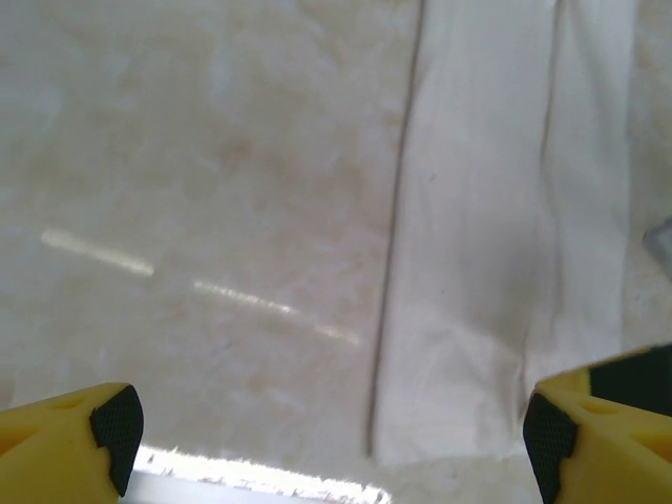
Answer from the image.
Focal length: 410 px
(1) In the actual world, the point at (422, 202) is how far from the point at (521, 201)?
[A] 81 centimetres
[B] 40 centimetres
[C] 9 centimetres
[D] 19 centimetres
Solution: C
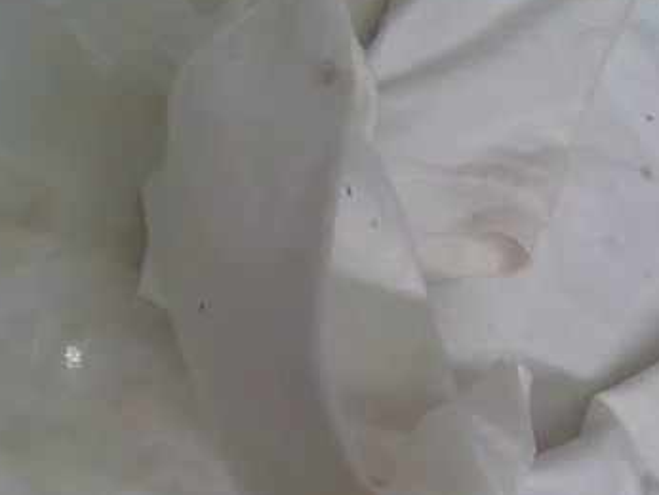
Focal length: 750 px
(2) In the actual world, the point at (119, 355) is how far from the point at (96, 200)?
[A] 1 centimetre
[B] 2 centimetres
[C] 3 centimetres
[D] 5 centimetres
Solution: D
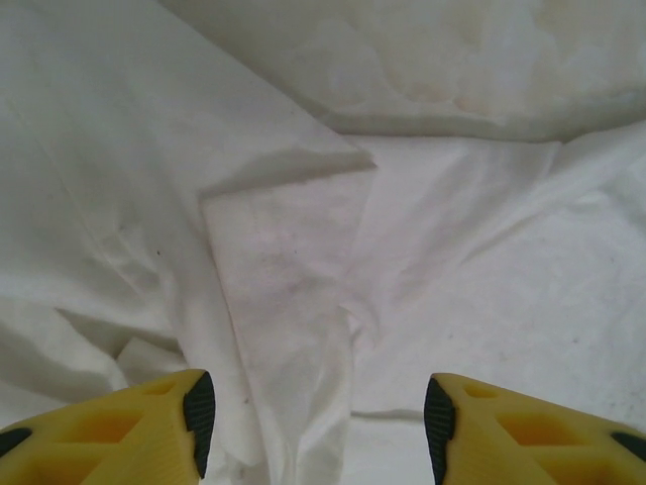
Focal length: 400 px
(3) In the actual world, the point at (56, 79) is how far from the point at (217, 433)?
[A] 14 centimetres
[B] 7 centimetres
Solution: A
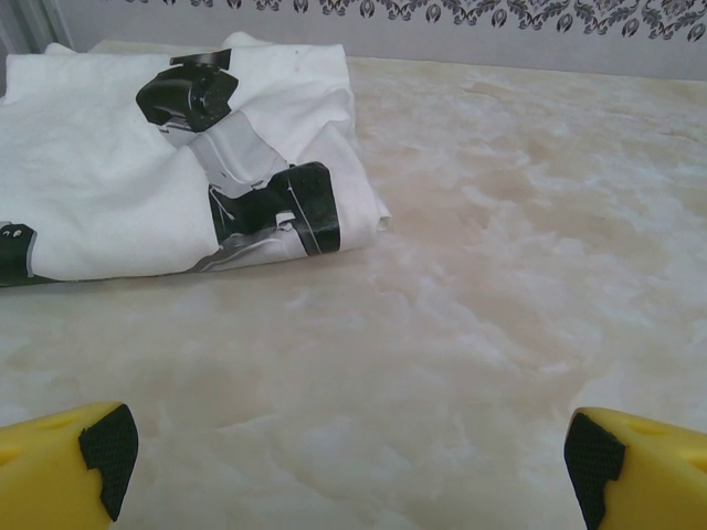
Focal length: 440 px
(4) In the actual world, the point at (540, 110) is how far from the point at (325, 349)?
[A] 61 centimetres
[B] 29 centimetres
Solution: B
